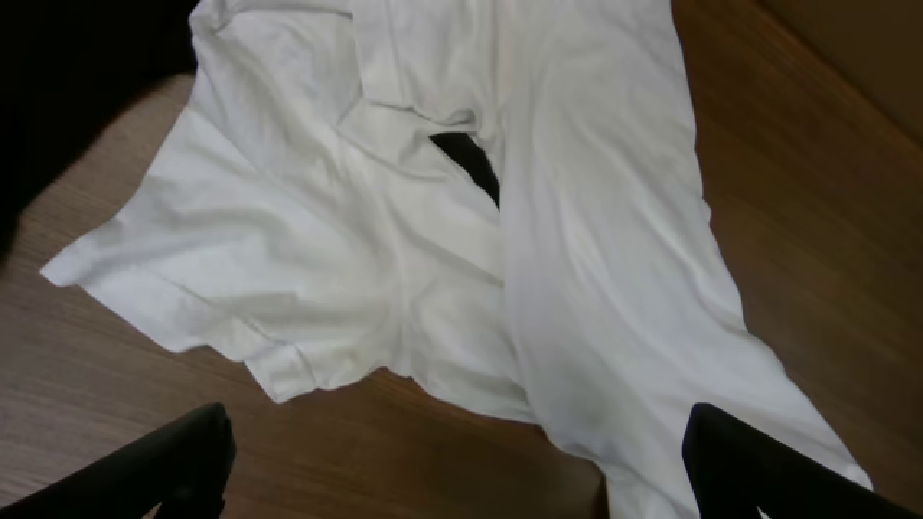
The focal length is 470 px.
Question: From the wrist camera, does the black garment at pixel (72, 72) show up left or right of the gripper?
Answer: Looks like left.

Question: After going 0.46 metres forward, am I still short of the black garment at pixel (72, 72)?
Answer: no

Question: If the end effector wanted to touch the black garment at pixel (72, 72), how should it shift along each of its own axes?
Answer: Move 0.204 metres left, 0.054 metres up and 0.191 metres forward.

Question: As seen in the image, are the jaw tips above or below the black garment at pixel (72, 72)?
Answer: In the image, the jaw tips are below the black garment at pixel (72, 72).

